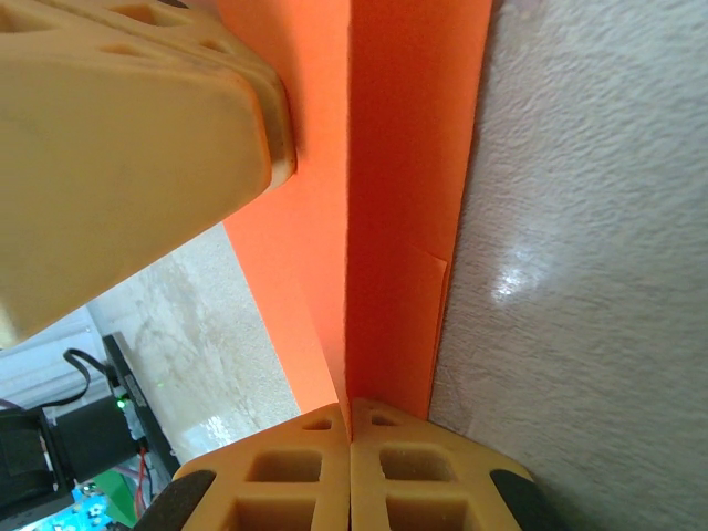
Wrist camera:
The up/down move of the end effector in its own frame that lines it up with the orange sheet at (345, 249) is 44 mm up.
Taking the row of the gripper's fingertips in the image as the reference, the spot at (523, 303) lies above it.
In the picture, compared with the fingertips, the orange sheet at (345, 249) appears higher.
